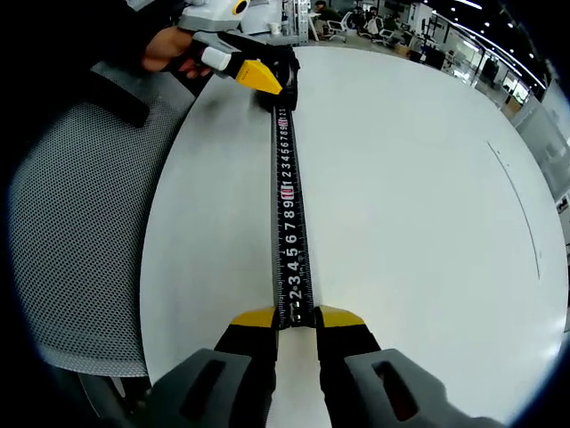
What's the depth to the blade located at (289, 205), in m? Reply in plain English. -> The distance from the camera to the blade located at (289, 205) is 0.142 metres.
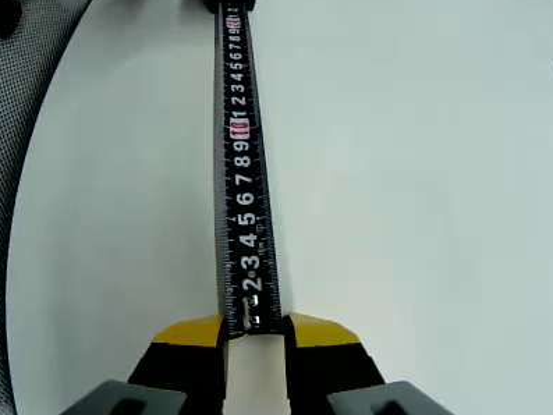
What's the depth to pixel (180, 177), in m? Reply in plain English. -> The distance from the camera to pixel (180, 177) is 0.155 metres.
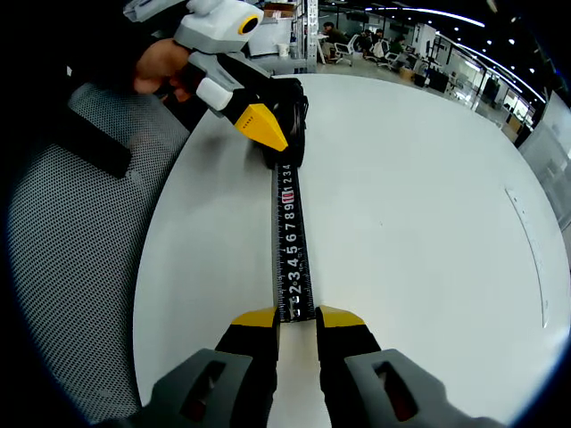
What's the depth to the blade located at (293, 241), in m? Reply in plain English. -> The distance from the camera to the blade located at (293, 241) is 0.143 metres.
